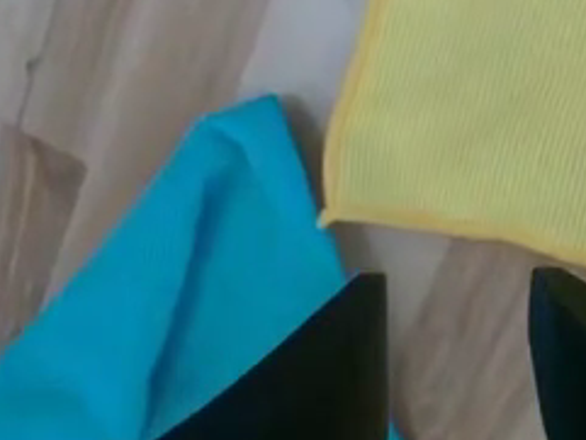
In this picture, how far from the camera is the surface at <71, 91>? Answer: I'd say 29 cm.
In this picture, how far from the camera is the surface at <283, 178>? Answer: I'd say 25 cm.
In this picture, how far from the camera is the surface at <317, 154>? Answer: I'd say 27 cm.
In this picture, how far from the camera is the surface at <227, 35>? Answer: I'd say 27 cm.
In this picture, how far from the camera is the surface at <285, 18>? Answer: I'd say 26 cm.
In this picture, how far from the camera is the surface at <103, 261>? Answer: I'd say 28 cm.
